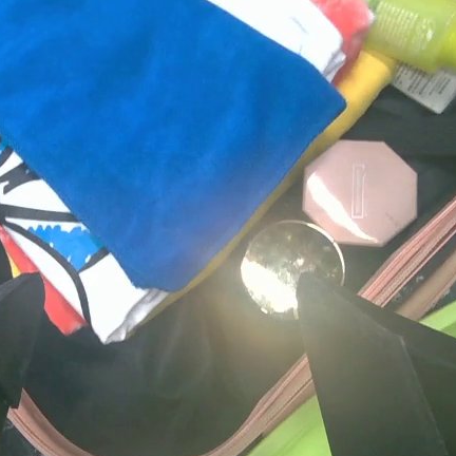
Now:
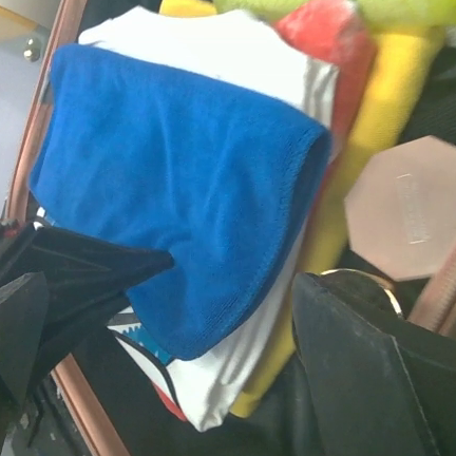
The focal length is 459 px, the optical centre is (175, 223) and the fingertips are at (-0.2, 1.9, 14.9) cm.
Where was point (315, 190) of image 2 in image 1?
[302, 150]
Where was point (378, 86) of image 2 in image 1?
[350, 89]
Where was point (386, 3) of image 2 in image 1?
[396, 30]
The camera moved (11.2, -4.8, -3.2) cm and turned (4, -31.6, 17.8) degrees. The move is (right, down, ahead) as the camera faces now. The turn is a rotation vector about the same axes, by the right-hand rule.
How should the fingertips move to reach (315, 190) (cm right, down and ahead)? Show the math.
In image 1: (302, 150)
Lens distortion: small
With the camera's turn undone = (302, 150) rotated by (-4, 31.6, -17.8) degrees = (616, 64)
Disparity in x = 616 - 315 = 301 px
Pixels from centre = 616 - 175 = 441 px
Depth = (focal length * move right - pixels from centre * move ahead) / disparity = (459 * 11.2 - 441 * (-3.2)) / 301 = (5140.8 - (-1411.2)) / 301 = 6552 / 301 = 21.8 cm
Right of the camera = (x - centre x) * depth / focal length = (315 - 175) * 21.8 / 459 = 6.6 cm
Down from the camera = (y - centre y) * depth / focal length = (190 - 223) * 21.8 / 459 = -1.6 cm
From the fingertips = (right, down, depth) - fingertips = (6.6, -1.6, 21.8) - (-0.2, 1.9, 14.9) = (6.8, -3.5, 6.9) cm
If I closed now, would that point be between the fingertips? no
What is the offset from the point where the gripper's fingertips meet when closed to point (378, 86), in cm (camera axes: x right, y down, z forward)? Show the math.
In image 1: (350, 89)
Lens distortion: small
With the camera's turn undone = (350, 89) rotated by (-4, 31.6, -17.8) degrees = (668, -47)
Disparity in x = 668 - 378 = 290 px
Pixels from centre = 668 - 175 = 493 px
Depth = (focal length * move right - pixels from centre * move ahead) / disparity = (459 * 11.2 - 493 * (-3.2)) / 290 = (5140.8 - (-1577.6)) / 290 = 6718.4 / 290 = 23.2 cm
Right of the camera ~ 10.4 cm
Down from the camera ~ -7.0 cm
From the fingertips = (right, down, depth) - fingertips = (10.4, -7.0, 23.2) - (-0.2, 1.9, 14.9) = (10.6, -8.9, 8.3) cm
If I closed now, would that point be between the fingertips? no
